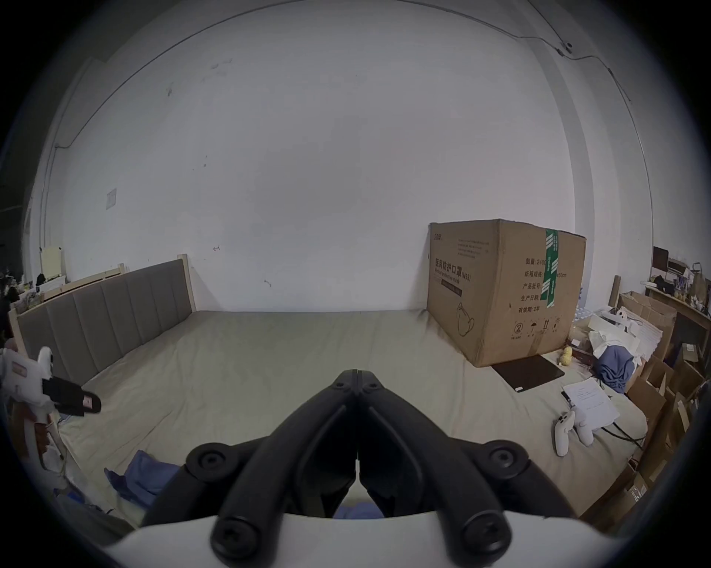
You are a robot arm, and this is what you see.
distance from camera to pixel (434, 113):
0.921 metres
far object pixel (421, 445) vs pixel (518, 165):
pixel (518, 165)
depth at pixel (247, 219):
1.069 metres
